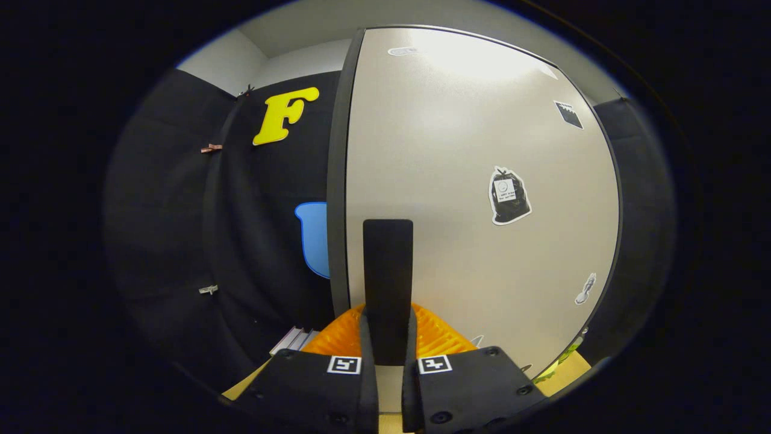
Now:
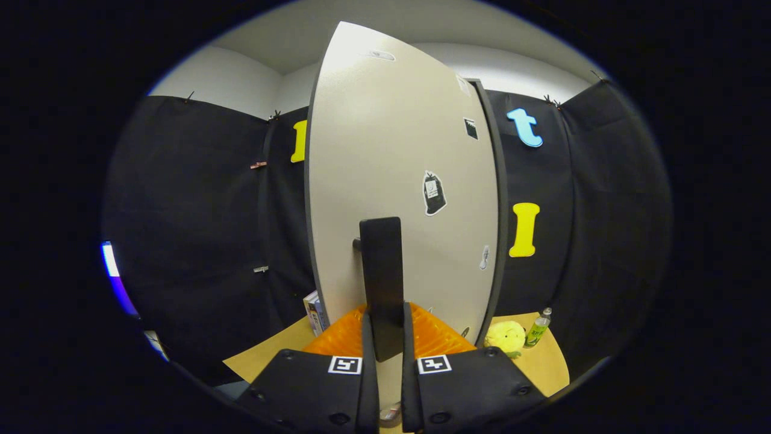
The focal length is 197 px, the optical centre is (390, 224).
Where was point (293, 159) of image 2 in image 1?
[255, 141]
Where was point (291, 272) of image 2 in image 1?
[247, 294]
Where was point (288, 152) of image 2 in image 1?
[252, 132]
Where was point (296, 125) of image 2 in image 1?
[269, 100]
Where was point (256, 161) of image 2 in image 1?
[209, 143]
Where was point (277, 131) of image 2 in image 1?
[244, 108]
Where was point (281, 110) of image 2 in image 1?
[255, 85]
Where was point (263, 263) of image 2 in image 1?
[211, 282]
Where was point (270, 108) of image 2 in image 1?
[244, 84]
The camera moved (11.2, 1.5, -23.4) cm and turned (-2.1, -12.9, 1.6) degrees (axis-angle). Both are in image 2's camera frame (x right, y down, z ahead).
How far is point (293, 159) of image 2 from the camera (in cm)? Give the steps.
In image 1: (255, 141)
Lens distortion: too large to triangulate
Depth by eye ≈ 89.7 cm
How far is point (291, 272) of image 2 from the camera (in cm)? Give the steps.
In image 1: (247, 294)
Lens distortion: too large to triangulate
Depth by eye ≈ 99.1 cm
